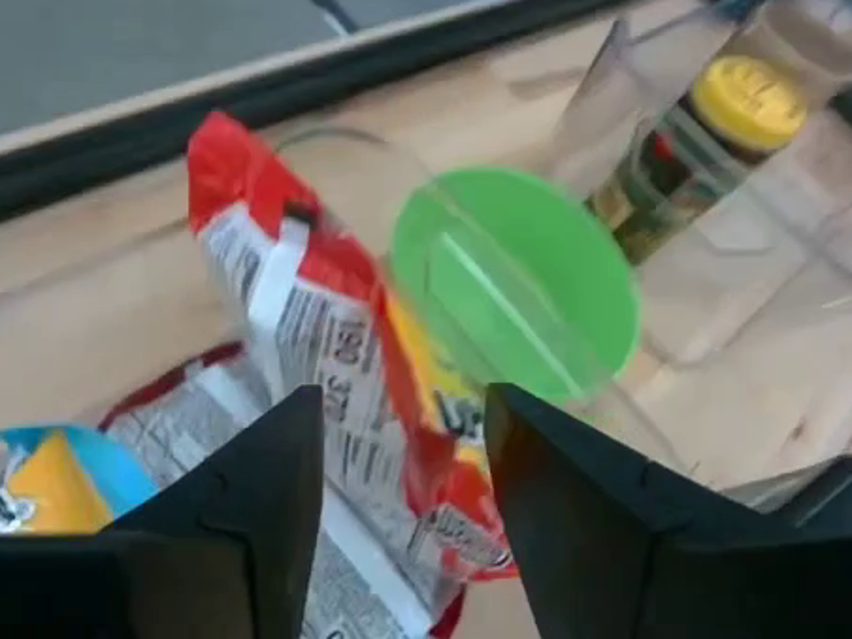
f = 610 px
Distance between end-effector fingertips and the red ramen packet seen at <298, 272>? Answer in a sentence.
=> Distance from the claw tips to the red ramen packet seen at <298, 272> is estimated at 0.052 meters.
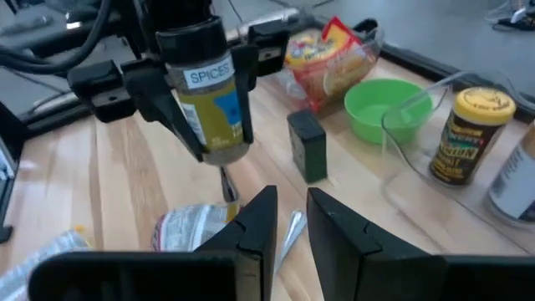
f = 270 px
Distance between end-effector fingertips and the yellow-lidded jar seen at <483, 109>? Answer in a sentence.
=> Distance from the claw tips to the yellow-lidded jar seen at <483, 109> is estimated at 0.249 meters.
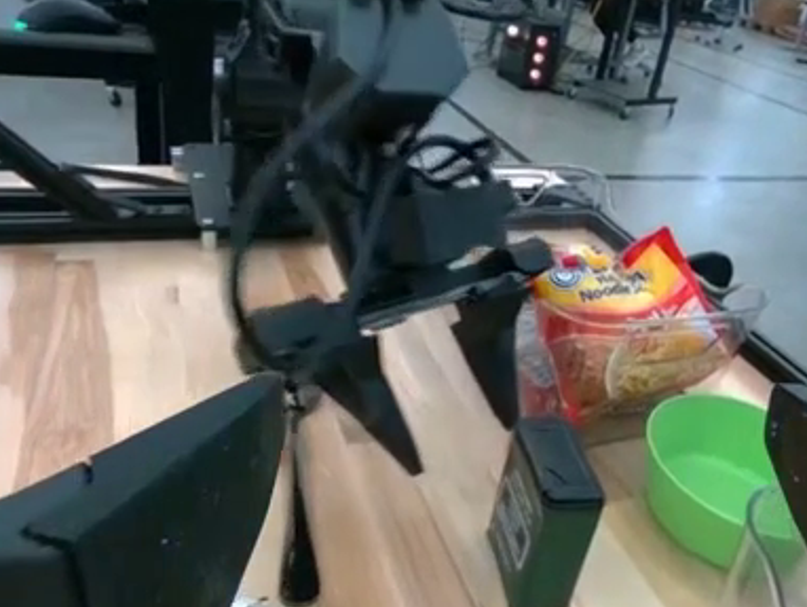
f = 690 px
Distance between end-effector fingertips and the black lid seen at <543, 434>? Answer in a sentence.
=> Distance from the claw tips to the black lid seen at <543, 434> is estimated at 0.236 meters.
